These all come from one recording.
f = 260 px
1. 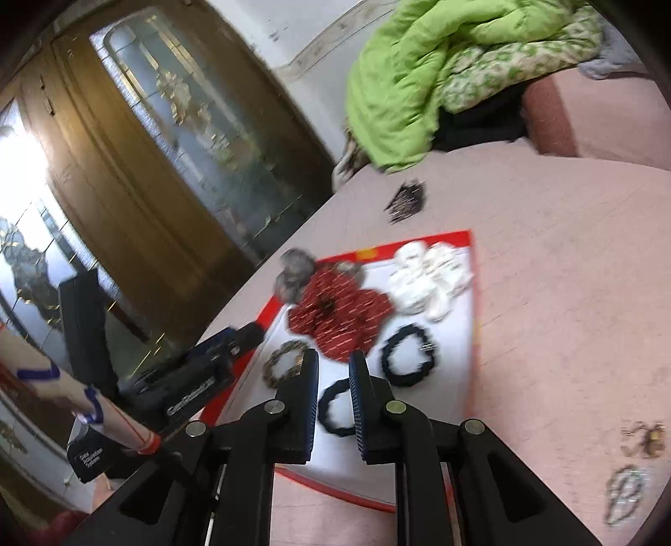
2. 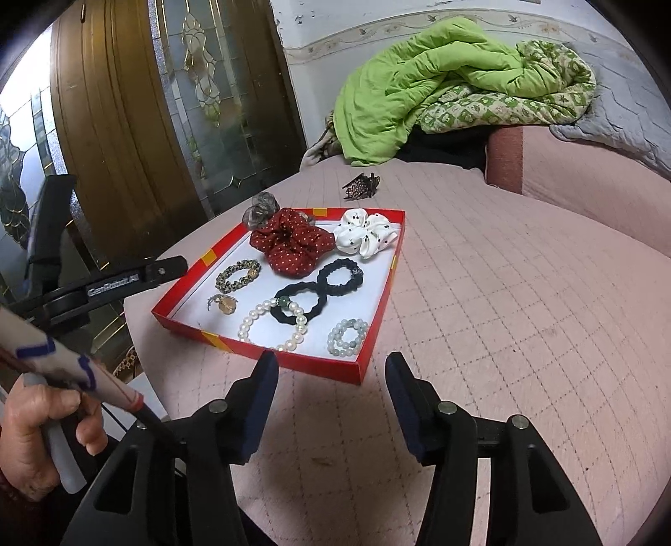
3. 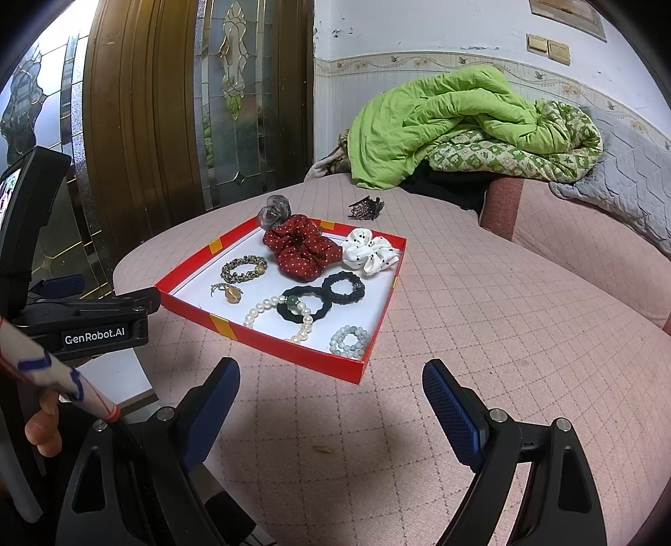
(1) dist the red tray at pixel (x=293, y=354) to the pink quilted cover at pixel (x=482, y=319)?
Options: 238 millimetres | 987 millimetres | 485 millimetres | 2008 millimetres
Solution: 238 millimetres
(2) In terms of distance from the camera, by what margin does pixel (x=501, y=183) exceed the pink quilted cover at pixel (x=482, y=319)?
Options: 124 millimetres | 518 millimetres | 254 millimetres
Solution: 254 millimetres
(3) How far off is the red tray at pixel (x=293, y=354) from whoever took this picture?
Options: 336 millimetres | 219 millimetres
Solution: 219 millimetres
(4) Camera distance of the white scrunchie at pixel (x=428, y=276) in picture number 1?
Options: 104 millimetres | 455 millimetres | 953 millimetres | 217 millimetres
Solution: 217 millimetres
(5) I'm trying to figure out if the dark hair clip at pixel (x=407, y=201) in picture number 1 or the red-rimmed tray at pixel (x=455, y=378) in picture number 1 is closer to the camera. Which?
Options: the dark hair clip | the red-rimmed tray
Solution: the red-rimmed tray
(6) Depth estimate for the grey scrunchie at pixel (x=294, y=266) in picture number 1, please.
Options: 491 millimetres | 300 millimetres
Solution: 300 millimetres
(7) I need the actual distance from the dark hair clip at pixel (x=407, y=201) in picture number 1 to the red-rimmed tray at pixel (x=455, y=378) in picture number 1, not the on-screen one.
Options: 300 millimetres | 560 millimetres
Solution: 300 millimetres
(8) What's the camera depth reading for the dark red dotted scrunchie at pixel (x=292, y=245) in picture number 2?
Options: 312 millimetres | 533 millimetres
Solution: 312 millimetres
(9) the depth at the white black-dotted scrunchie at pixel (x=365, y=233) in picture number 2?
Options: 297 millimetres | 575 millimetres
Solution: 297 millimetres
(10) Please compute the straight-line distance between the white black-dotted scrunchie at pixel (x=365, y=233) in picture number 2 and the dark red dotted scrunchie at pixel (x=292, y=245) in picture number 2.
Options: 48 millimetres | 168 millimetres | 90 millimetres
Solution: 90 millimetres
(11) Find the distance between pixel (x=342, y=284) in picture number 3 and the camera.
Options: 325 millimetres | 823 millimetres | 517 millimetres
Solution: 325 millimetres
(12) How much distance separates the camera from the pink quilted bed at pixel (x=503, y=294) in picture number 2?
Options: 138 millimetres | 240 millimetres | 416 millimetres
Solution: 240 millimetres
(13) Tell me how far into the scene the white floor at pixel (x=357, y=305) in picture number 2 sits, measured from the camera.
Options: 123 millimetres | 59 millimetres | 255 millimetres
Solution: 255 millimetres
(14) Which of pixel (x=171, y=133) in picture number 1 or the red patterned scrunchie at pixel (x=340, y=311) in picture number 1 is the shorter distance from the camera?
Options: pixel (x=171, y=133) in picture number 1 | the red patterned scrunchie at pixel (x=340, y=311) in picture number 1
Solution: the red patterned scrunchie at pixel (x=340, y=311) in picture number 1
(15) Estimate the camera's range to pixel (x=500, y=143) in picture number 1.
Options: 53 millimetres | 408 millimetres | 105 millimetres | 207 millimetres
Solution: 408 millimetres
